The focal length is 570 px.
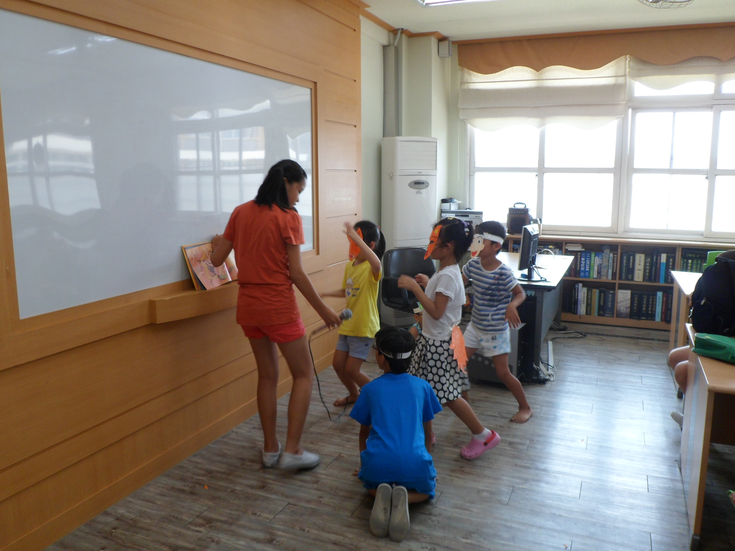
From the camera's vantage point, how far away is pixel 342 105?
429 centimetres

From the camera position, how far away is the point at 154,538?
2.22 metres

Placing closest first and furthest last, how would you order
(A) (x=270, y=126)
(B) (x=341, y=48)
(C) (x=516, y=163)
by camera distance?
1. (A) (x=270, y=126)
2. (B) (x=341, y=48)
3. (C) (x=516, y=163)

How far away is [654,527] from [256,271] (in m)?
1.97

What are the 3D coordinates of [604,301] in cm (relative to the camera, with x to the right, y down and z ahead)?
(233, 25, 555)

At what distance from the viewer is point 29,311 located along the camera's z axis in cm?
202

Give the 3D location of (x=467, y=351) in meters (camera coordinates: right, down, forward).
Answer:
(0.57, 0.43, 3.25)

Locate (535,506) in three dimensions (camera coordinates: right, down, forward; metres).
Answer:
(0.72, 0.99, 2.42)

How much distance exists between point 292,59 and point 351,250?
135cm

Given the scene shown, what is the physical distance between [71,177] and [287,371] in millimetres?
2010

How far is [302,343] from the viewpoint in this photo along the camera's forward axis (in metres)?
2.71

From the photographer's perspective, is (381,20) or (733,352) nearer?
(733,352)

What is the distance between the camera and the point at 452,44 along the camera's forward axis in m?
6.04

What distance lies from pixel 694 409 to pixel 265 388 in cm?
190

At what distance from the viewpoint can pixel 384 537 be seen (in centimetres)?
222

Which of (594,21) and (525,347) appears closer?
(525,347)

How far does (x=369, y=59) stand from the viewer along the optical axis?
17.4ft

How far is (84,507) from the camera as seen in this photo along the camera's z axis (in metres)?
2.29

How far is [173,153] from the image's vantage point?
2650 mm

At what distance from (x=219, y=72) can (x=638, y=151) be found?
4.54 metres

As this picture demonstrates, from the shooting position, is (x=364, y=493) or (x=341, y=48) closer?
(x=364, y=493)

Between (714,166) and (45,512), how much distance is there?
6.05 m

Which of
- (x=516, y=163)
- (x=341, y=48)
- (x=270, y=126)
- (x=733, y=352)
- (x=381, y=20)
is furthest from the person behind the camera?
(x=516, y=163)
